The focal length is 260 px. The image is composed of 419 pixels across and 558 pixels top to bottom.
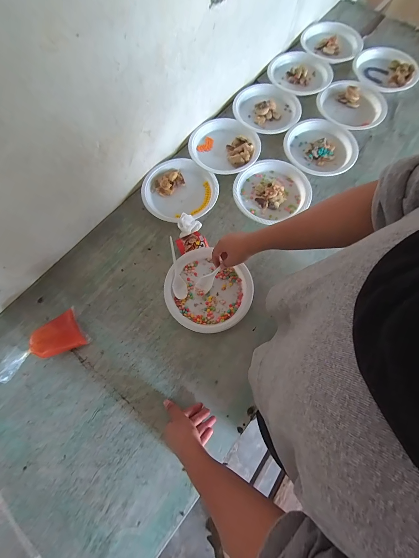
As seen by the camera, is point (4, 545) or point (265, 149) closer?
point (4, 545)

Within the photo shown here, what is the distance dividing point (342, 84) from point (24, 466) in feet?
4.299

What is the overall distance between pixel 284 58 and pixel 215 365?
1.015 m

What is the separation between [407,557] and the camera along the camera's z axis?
5.29 inches

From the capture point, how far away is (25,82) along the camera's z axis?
1.241 feet

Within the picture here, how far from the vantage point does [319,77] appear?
86.2 centimetres

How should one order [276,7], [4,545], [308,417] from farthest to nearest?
[276,7] → [4,545] → [308,417]

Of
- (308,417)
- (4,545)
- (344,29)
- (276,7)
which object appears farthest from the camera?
(344,29)

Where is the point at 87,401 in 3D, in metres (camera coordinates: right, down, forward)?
(-0.260, 0.261, 0.548)

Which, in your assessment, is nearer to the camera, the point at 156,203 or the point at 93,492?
the point at 93,492

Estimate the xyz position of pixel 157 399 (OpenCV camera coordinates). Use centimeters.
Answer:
(-11.0, 25.7, 54.8)

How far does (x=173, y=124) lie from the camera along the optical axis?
2.256 feet

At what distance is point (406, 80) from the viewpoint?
844mm

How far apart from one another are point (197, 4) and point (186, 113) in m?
0.220

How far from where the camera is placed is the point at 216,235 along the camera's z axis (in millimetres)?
681

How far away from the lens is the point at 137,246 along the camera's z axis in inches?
26.39

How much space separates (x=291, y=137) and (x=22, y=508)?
108.8 centimetres

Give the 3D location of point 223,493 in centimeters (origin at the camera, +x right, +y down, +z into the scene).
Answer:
(2.1, 31.5, 37.8)

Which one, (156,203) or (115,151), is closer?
(115,151)

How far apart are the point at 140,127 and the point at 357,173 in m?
0.589

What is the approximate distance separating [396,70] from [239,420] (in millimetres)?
1187

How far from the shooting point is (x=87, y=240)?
2.262ft

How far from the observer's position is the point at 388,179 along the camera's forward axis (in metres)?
0.307
